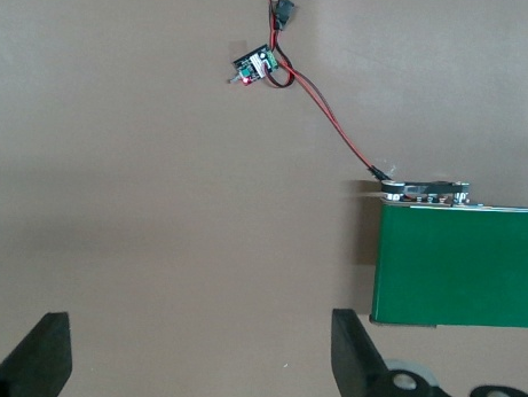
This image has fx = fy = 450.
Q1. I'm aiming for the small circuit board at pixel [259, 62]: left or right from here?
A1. right

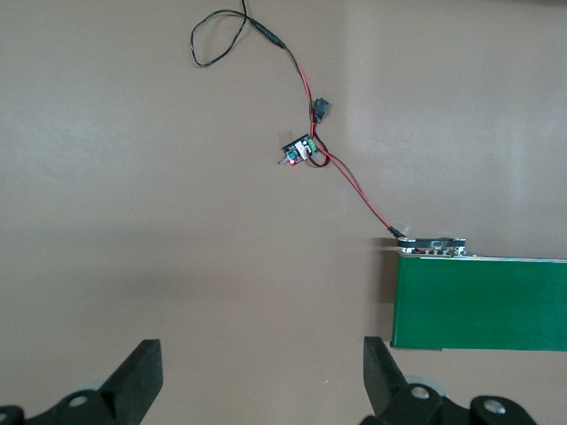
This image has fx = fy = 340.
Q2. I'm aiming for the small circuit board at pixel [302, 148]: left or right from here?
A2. right

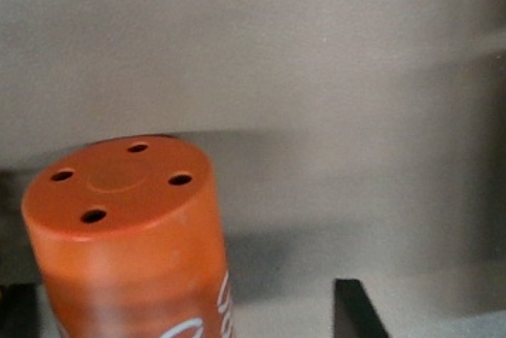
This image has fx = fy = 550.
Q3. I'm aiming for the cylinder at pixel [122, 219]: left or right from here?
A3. left

